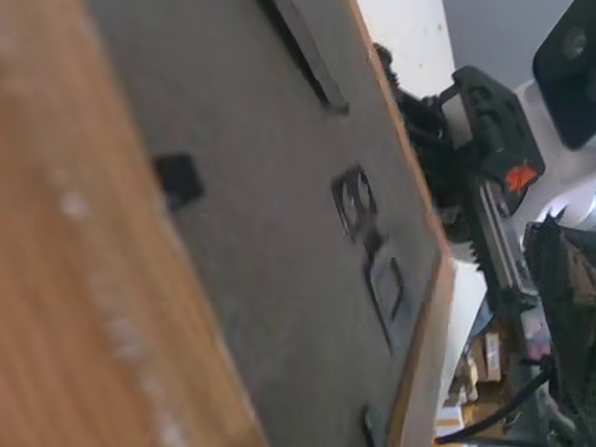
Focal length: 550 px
the surface at (x=203, y=33) depth value (centimeters)	8
the surface at (x=434, y=101) distance from viewpoint (centimeters)	20
depth to the surface at (x=577, y=89) (centimeters)	16
depth at the surface at (x=497, y=115) (centimeters)	19
viewer distance to the surface at (x=28, y=360) (centimeters)	4
the surface at (x=560, y=356) observed depth (centimeters)	9
lens-to-surface at (x=490, y=130) distance (centimeters)	19
